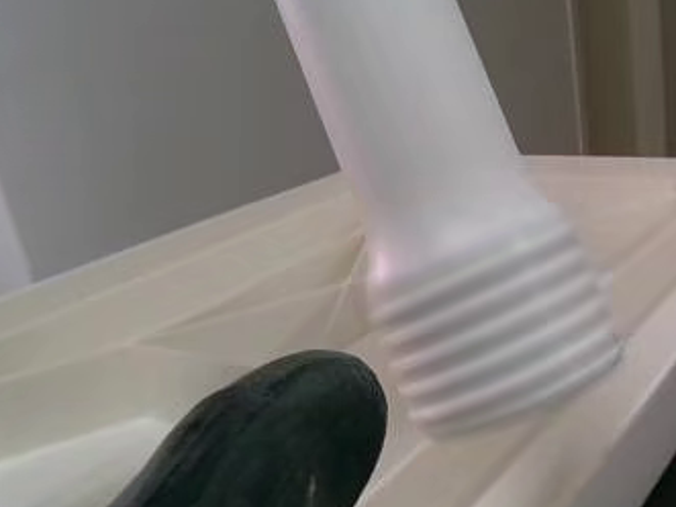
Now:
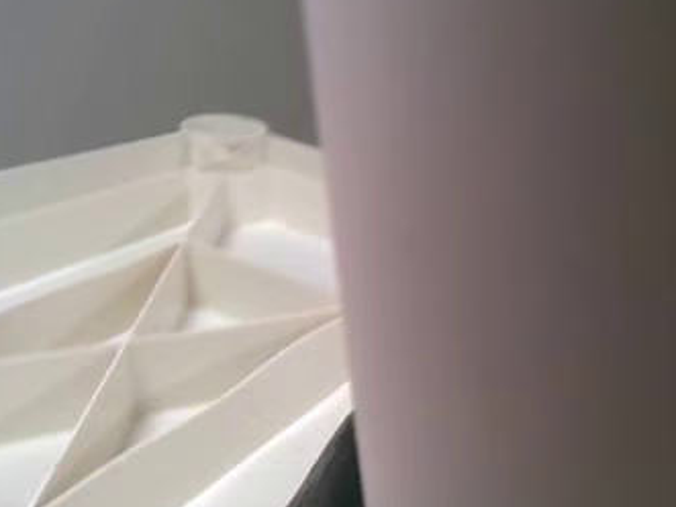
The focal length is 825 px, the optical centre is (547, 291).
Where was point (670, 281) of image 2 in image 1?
out of view
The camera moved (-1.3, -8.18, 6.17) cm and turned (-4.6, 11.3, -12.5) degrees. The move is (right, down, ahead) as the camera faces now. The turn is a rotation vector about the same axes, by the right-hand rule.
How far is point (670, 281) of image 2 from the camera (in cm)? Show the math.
Same point in image 1: out of view, so can't triangulate
Estimated depth: about 4.8 cm
